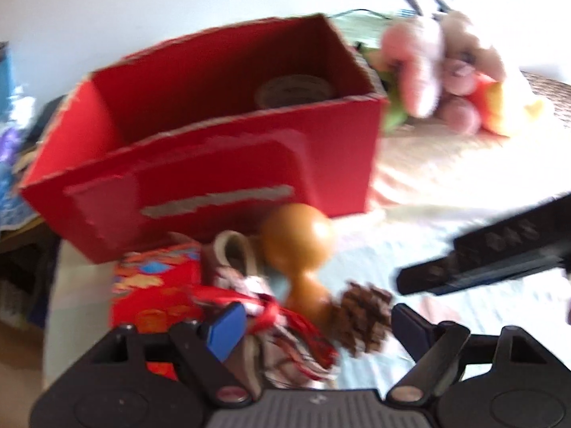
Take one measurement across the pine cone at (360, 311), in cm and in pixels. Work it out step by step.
Physical size ≈ 5.0 cm
Endpoints: (358, 356), (362, 285)
Apparent size = sqrt((362 - 358)^2 + (356 - 285)^2) = 71 px
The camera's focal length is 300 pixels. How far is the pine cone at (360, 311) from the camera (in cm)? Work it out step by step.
Distance from the camera = focal length * physical size / apparent size = 300 * 5.0 / 71 = 21.1 cm
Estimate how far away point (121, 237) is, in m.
0.223
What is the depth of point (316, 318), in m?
0.198
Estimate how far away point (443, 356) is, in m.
0.075
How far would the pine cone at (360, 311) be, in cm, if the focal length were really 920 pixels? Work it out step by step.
Distance from the camera = focal length * physical size / apparent size = 920 * 5.0 / 71 = 64.8 cm
